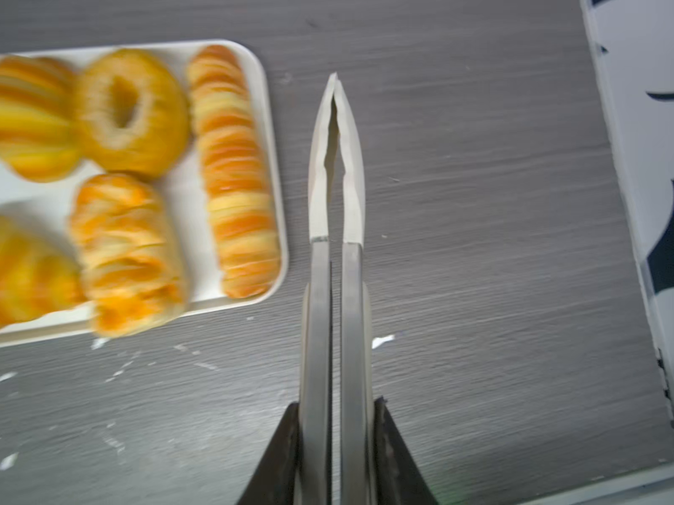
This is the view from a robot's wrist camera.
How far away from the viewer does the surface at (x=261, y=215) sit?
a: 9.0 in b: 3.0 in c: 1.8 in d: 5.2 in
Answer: a
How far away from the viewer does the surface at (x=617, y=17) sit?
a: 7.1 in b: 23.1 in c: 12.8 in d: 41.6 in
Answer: c
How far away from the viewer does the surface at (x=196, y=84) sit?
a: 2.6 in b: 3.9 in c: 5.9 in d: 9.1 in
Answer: d
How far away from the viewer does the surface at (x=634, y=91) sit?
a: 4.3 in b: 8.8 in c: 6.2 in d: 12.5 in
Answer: d
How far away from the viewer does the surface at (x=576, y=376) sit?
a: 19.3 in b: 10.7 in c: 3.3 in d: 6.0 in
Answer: b
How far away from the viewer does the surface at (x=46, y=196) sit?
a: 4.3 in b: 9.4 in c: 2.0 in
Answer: b
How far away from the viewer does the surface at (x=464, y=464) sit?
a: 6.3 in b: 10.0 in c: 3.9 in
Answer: b
